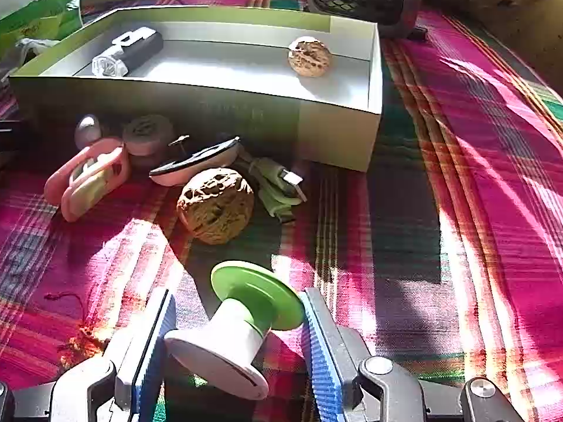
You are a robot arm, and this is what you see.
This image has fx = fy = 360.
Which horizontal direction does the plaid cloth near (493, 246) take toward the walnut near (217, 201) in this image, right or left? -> left
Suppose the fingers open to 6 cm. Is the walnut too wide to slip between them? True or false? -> False.
